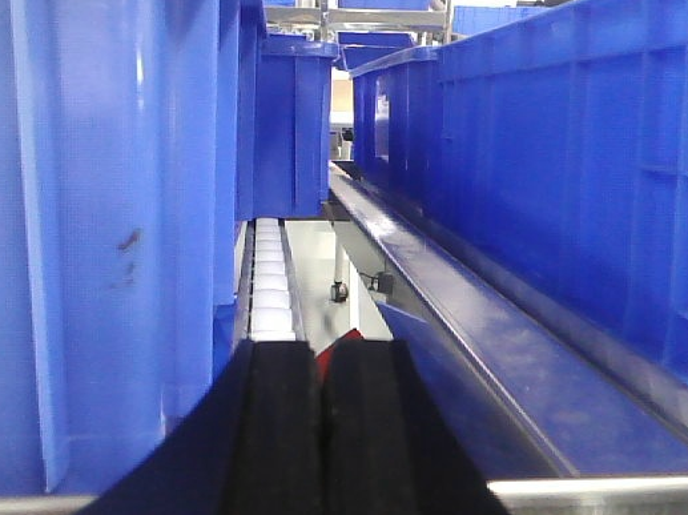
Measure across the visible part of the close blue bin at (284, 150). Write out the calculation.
Physical size ≈ 17.7 cm
Endpoints: (280, 215), (293, 36)
Apparent size = √((293 - 280)² + (215 - 36)²) = 179 px
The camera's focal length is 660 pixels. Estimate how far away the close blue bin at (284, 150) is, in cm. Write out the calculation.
Distance from the camera = focal length × physical size / apparent size = 660 × 17.7 / 179 = 65.3 cm
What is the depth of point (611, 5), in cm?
30.7
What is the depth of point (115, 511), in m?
0.069
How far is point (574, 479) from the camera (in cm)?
20.6
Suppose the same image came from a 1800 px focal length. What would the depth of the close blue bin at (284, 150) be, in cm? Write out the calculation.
Distance from the camera = focal length × physical size / apparent size = 1800 × 17.7 / 179 = 178.0 cm
